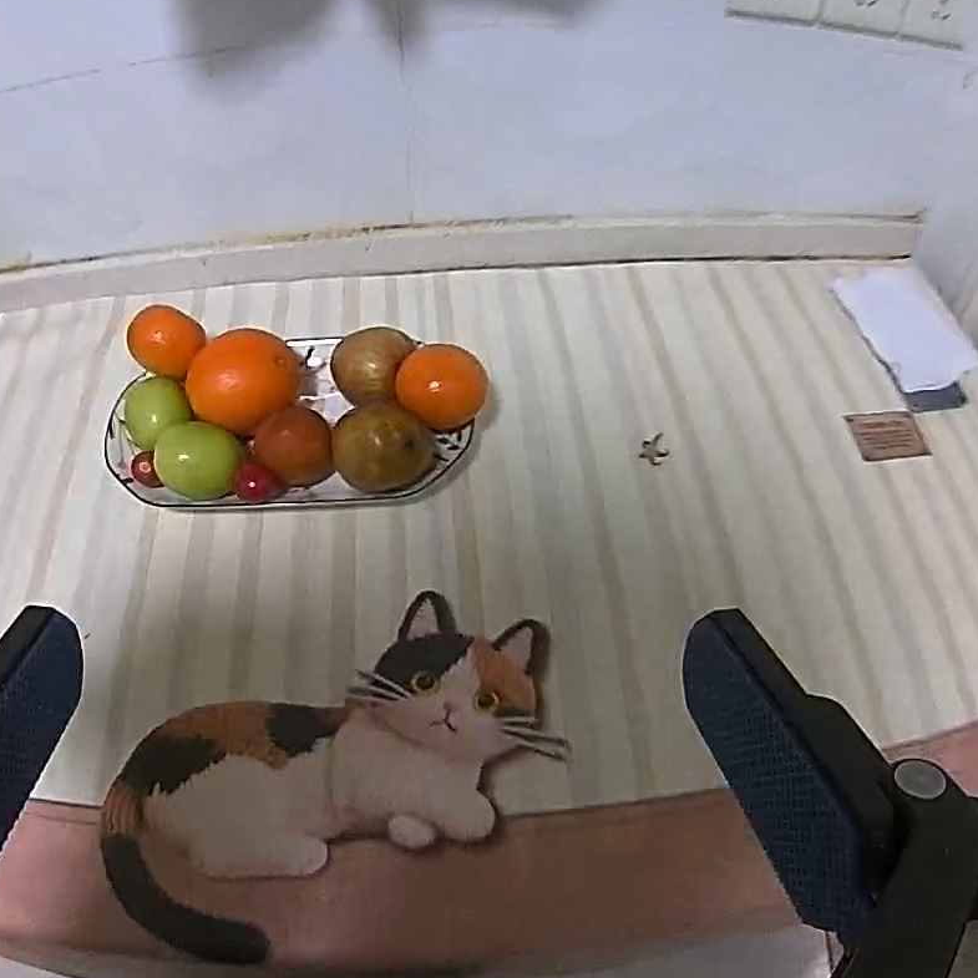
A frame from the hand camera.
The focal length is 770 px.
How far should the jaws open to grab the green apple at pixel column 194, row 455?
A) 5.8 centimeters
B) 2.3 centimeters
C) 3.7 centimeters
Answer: A)
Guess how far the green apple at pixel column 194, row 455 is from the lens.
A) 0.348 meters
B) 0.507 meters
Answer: B)
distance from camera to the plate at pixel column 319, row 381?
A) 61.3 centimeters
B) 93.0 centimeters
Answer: A)
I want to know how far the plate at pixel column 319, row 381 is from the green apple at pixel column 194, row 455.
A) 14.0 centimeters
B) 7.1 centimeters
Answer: A)
